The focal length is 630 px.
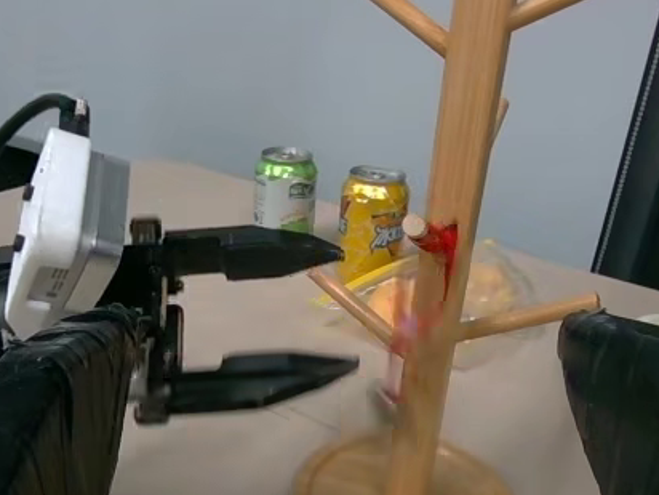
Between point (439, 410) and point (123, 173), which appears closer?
point (123, 173)

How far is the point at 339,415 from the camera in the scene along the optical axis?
433mm

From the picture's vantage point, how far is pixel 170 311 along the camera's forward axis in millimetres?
248

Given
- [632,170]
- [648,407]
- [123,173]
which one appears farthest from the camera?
[632,170]

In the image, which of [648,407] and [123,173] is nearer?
[648,407]

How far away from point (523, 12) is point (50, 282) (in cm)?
19.6

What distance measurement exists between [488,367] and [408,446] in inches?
7.41

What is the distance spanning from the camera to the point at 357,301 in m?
0.315

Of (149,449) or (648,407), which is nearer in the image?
(648,407)

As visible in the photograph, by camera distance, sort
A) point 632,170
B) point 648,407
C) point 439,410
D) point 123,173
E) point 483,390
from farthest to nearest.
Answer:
point 632,170 > point 483,390 > point 439,410 > point 123,173 > point 648,407

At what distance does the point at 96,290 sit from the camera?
0.663ft

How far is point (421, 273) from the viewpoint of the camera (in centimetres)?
27.4

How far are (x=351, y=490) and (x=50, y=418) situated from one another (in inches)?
12.72

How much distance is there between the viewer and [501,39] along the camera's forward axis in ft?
0.796

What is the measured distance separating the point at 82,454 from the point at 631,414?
2.71 inches

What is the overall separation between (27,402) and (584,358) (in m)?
0.076

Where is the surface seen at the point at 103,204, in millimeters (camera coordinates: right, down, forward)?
(-72, -14, 196)

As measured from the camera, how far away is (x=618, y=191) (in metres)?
0.817

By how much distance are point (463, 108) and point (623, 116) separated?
0.626 metres

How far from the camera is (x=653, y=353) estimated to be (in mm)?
81

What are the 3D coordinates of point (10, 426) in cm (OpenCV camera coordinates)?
(-3.2, 1.8, 6.0)

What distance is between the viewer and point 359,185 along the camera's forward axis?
1.898 feet

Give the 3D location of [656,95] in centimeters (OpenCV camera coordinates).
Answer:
(38.2, -17.7, 77.3)
